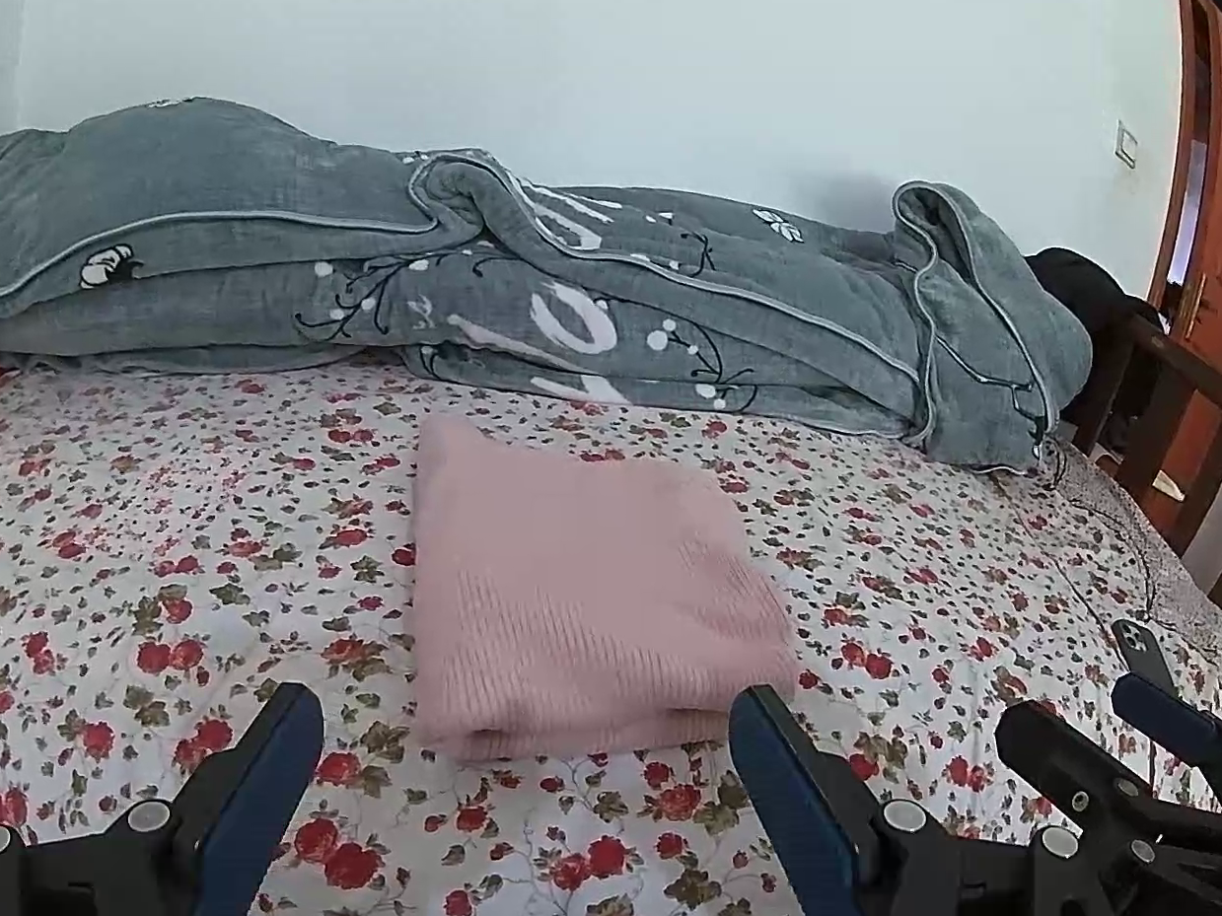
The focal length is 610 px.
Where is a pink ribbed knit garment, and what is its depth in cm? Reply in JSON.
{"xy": [593, 608], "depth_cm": 29.2}
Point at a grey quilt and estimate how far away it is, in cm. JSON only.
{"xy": [198, 234], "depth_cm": 49.7}
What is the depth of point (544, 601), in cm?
29.4
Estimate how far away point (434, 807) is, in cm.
25.7
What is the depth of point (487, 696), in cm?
25.5
